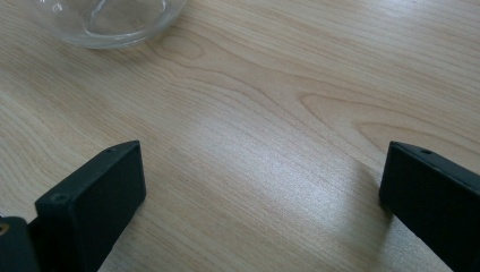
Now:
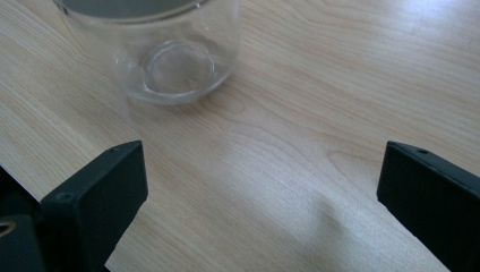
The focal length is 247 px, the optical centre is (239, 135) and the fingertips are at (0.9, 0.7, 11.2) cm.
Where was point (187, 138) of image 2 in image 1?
[134, 89]
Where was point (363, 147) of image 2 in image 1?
[342, 89]
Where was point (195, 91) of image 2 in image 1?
[142, 31]
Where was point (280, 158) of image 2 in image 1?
[244, 104]
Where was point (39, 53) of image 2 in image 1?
out of view
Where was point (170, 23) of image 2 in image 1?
out of view
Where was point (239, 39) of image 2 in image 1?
out of view
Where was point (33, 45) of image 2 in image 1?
out of view
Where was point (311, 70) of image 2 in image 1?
[281, 9]
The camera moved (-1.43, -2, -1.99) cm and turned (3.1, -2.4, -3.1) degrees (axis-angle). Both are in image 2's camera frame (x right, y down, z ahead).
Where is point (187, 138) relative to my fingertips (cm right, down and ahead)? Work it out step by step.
Match in image 1: (134, 89)
Lens distortion: small
Corrected for the turn = (134, 89) rotated by (-3.1, 2.4, 3.1) degrees = (149, 98)
Parallax in y = 98 - 138 = -40 px
Pixels from centre = 98 - 135 = -37 px
Depth = (focal length × move down - pixels from centre × move ahead) / parallax = (247 × (-2) - (-37) × (-1.99)) / (-40) = (-494 - 73.63) / (-40) = -567.63 / (-40) = 14.2 cm
Right of the camera = (x - centre x) × depth / focal length = (187 - 239) × 14.2 / 247 = -3.0 cm
Down from the camera = (y - centre y) × depth / focal length = (138 - 135) × 14.2 / 247 = 0.2 cm
Offset = (right, down, depth) - fingertips = (-3.0, 0.2, 14.2) - (0.9, 0.7, 11.2) = (-3.9, -0.5, 3.0) cm
Between the fingers? no
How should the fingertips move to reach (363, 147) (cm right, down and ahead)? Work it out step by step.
Match in image 1: (342, 89)
Lens distortion: small
Corrected for the turn = (342, 89) rotated by (-3.1, 2.4, 3.1) degrees = (355, 108)
Parallax in y = 108 - 147 = -39 px
Pixels from centre = 108 - 135 = -27 px
Depth = (focal length × move down - pixels from centre × move ahead) / parallax = (247 × (-2) - (-27) × (-1.99)) / (-39) = (-494 - 53.73) / (-39) = -547.73 / (-39) = 14.0 cm
Right of the camera = (x - centre x) × depth / focal length = (363 - 239) × 14.0 / 247 = 7.0 cm
Down from the camera = (y - centre y) × depth / focal length = (147 - 135) × 14.0 / 247 = 0.7 cm
Offset = (right, down, depth) - fingertips = (7.0, 0.7, 14.0) - (0.9, 0.7, 11.2) = (6.1, 0.0, 2.8) cm
Between the fingers? no
